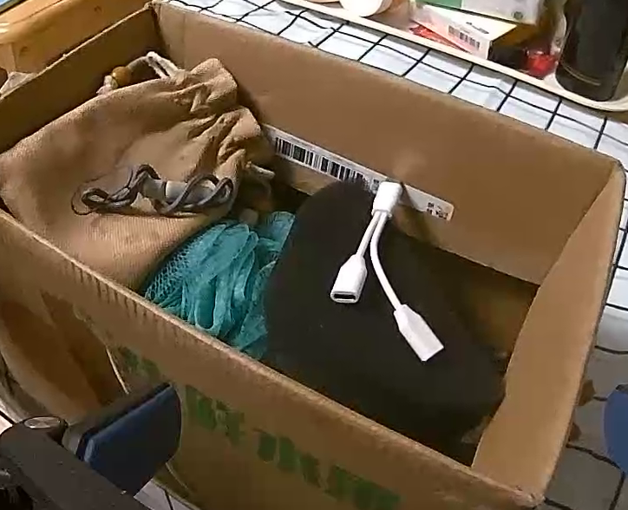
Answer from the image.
Which is at less depth: the surface at (298, 493) or the surface at (315, 232)? The surface at (298, 493)
Which is at less depth: the surface at (252, 227) or the surface at (422, 368)? The surface at (422, 368)
Which is at less depth: the surface at (382, 178) or the surface at (166, 437)? The surface at (166, 437)
what depth is the surface at (107, 290) at
No need to be exact. Roughly 19 cm
Give the 3D distance separating the surface at (315, 232) and the surface at (252, 227). No need to be exact. Roughly 5 cm
